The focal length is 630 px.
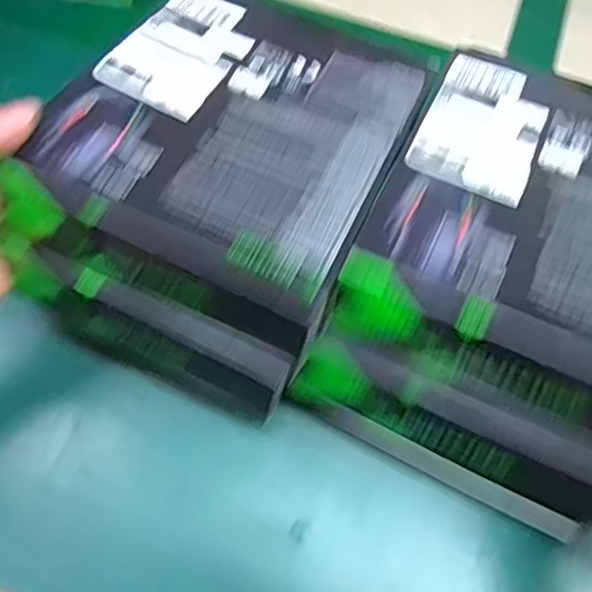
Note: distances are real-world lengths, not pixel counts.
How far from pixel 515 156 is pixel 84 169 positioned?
0.671 ft

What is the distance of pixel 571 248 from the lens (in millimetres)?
274

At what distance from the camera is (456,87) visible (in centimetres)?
32.9

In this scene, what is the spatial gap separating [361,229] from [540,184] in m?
0.096

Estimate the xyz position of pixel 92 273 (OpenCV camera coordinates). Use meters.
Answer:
(-0.096, -0.011, 0.291)

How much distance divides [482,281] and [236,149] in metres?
0.123

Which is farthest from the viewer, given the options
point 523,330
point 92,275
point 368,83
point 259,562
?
point 259,562

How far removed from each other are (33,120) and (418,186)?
0.172 meters

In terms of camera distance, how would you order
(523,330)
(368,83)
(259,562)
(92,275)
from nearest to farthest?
1. (523,330)
2. (92,275)
3. (368,83)
4. (259,562)

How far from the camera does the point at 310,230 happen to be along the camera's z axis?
0.264 m

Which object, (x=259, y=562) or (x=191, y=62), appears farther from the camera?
(x=259, y=562)

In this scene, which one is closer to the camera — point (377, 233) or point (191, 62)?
point (377, 233)

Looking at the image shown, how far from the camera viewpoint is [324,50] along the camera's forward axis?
0.336 meters

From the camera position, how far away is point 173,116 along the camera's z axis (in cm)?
29.2

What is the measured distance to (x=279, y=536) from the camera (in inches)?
20.73

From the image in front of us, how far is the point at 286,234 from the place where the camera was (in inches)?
10.30

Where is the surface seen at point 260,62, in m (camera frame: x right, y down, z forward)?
(-0.019, -0.126, 0.324)

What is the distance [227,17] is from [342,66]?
0.238ft

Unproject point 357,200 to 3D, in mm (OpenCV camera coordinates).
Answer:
(27, -43, 276)

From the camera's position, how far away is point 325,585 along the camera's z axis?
0.511m

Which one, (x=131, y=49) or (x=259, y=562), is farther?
(x=259, y=562)

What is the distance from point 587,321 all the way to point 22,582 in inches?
17.97

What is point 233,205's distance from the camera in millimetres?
269
